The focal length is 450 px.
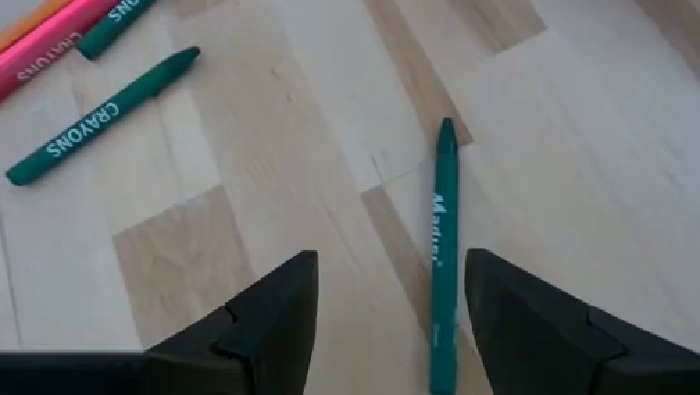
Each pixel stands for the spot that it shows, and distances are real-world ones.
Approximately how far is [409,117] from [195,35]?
9.6cm

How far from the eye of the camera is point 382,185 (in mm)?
156

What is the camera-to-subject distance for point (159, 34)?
187mm

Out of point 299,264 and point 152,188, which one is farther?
point 152,188

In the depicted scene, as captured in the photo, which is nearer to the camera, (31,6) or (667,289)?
(667,289)

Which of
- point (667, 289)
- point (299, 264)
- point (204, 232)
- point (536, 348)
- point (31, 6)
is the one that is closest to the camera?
point (536, 348)

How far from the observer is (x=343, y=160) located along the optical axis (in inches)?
6.32

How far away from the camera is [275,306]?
2.96 inches

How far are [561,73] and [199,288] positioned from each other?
14.8cm

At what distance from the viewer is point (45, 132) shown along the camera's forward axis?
183 millimetres

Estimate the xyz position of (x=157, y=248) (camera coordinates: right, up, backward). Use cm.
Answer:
(-7.0, -1.8, -16.3)

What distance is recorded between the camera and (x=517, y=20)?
16.4 centimetres

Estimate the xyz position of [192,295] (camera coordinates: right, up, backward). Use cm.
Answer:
(-5.5, -3.4, -15.6)

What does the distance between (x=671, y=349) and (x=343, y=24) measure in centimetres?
15.2

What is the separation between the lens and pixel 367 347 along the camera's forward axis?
0.143 m

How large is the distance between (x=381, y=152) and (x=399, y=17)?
0.182 ft

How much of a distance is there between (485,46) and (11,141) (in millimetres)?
193

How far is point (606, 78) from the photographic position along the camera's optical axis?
15.4 cm

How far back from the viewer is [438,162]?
0.494 feet

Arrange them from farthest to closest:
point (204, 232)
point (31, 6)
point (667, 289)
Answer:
point (31, 6) > point (204, 232) > point (667, 289)

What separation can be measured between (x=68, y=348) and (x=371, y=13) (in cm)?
16.6

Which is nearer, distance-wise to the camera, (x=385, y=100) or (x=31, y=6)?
(x=385, y=100)

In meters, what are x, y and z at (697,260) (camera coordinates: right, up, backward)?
(0.106, -0.019, -0.135)
